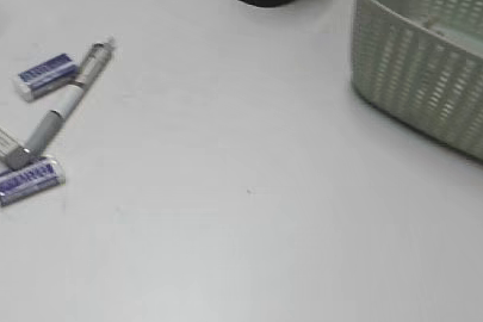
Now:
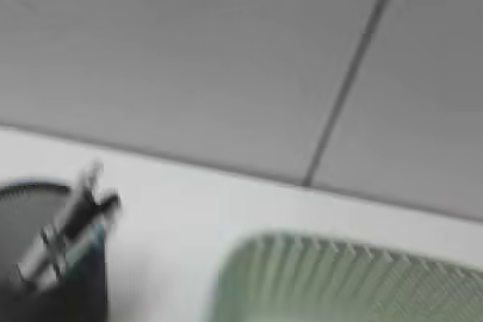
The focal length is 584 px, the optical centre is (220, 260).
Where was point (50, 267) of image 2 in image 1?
out of view
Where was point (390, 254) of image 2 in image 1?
out of view
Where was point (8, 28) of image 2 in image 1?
out of view
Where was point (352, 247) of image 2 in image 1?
out of view
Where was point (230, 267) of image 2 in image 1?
out of view
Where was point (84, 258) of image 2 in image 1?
out of view
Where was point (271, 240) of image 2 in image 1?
out of view
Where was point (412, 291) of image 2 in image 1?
out of view
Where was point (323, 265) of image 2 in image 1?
out of view
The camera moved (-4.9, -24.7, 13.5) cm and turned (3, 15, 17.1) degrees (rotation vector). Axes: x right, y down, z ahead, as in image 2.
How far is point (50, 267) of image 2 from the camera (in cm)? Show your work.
In image 1: out of view, so can't triangulate
Depth by eye ≈ 30.9 cm
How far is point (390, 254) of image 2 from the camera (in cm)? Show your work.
In image 1: out of view, so can't triangulate
Depth by eye ≈ 34.2 cm
